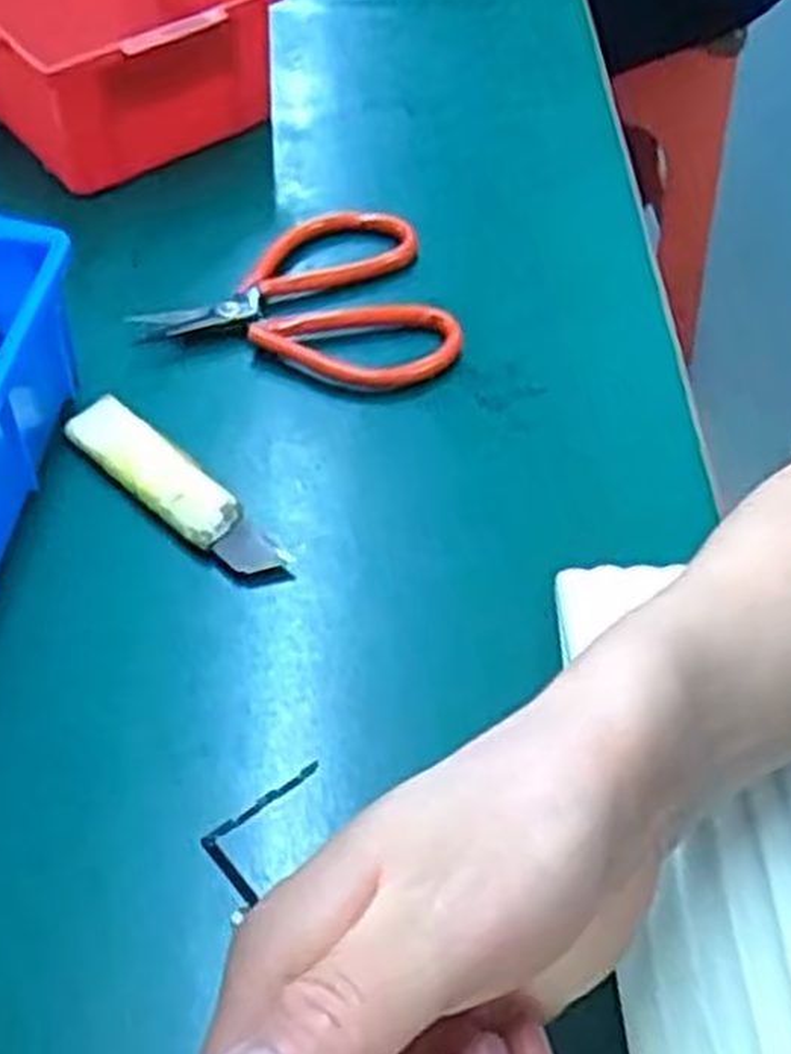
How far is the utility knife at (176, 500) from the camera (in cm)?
42.6
